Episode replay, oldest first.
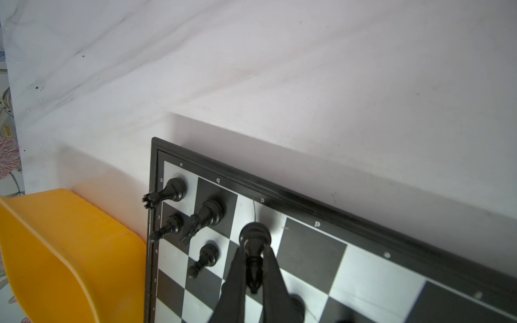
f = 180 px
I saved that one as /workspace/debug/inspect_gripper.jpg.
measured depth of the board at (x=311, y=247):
114 millimeters
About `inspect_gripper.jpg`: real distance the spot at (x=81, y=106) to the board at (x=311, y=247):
301 millimeters
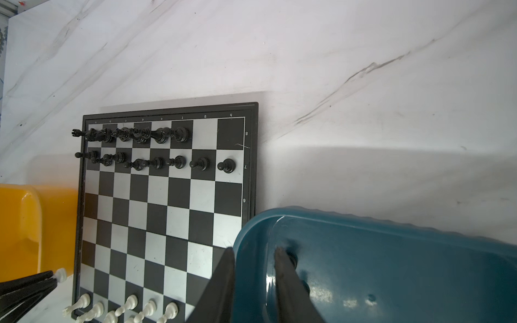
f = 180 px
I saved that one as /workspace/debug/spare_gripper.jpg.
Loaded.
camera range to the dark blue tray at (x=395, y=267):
179 millimeters
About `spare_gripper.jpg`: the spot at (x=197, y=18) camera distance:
254 millimeters
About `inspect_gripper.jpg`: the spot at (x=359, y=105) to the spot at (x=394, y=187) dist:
49 millimeters
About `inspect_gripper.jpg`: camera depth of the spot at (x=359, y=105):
108 millimeters
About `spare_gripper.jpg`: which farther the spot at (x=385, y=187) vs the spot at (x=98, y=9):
The spot at (x=98, y=9)
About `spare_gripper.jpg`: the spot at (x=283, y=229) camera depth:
211 millimeters
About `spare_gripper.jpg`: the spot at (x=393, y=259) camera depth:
180 millimeters
